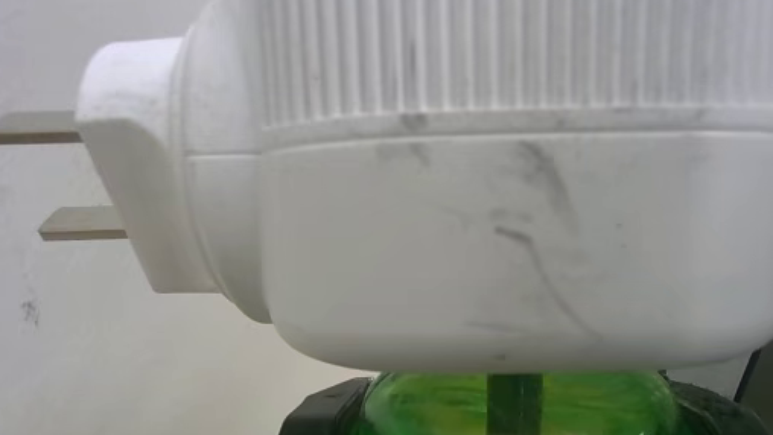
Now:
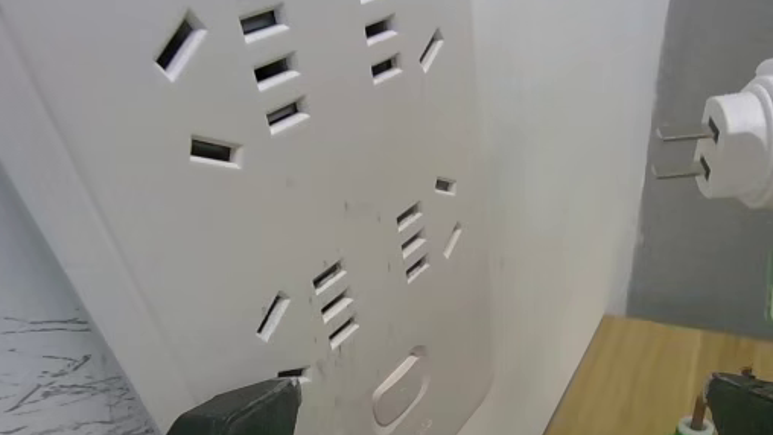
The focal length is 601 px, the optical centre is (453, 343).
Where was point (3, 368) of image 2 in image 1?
out of view
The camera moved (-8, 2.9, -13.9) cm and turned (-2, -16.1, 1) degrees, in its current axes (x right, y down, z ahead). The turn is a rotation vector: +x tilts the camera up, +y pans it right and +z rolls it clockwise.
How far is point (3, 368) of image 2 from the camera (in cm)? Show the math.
Same point in image 1: out of view, so can't triangulate
Depth by eye ≈ 8.7 cm
